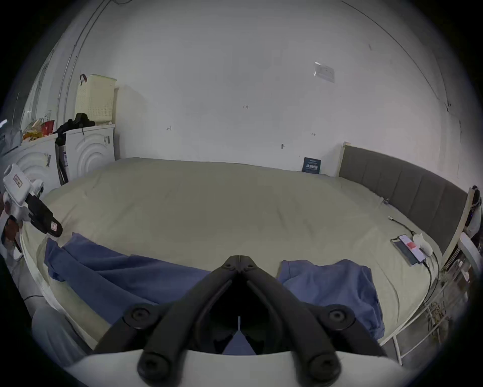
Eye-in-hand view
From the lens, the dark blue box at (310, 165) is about 1176mm away.
